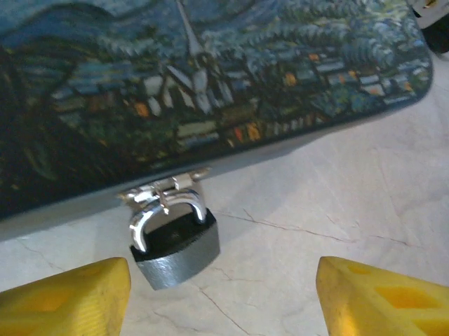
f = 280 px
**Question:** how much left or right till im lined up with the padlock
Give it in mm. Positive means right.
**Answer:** -18

